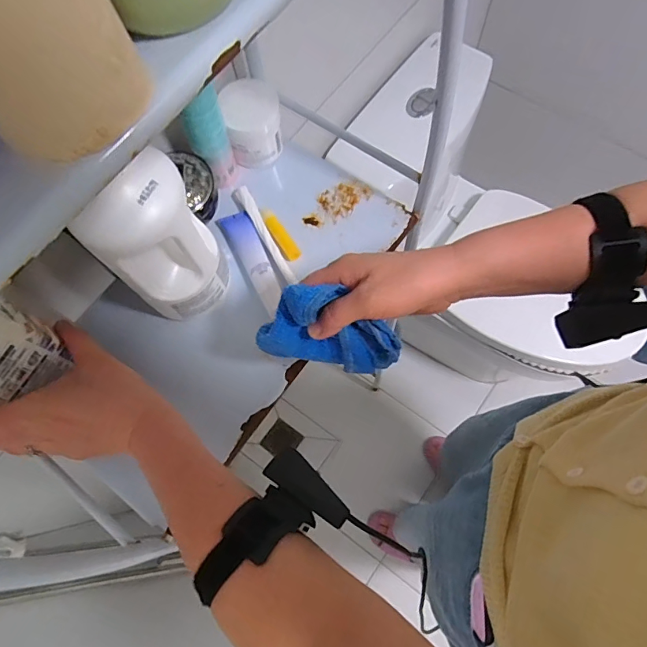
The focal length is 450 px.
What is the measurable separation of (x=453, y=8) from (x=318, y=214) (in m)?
0.25

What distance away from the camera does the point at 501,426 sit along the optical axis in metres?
0.62

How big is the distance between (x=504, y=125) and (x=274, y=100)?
1.04 meters

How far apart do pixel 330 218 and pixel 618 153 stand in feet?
3.66

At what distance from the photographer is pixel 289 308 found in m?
0.35

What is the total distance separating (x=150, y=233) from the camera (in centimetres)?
35.3

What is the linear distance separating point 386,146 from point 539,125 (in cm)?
64.8

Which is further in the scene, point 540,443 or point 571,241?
point 540,443

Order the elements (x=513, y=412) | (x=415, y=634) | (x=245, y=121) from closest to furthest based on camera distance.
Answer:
(x=415, y=634) → (x=245, y=121) → (x=513, y=412)

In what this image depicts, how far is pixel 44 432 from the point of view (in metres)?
0.33

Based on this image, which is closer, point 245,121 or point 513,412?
point 245,121

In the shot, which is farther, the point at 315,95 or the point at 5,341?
the point at 315,95

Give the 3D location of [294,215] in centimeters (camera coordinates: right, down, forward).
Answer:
(-4.0, -14.9, 63.1)

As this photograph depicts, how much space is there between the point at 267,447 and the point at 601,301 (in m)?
1.12

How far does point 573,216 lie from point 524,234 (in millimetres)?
36

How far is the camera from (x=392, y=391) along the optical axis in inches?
52.90

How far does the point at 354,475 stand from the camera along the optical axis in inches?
49.80

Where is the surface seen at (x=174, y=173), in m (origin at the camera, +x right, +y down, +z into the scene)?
(-0.118, -0.119, 0.364)

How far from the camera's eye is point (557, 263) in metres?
0.32

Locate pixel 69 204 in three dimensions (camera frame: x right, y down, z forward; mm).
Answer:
(-98, -46, 175)

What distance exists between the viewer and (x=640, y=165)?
48.36 inches

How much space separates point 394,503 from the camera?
122.9 centimetres

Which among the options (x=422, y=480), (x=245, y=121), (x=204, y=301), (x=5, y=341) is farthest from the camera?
(x=422, y=480)
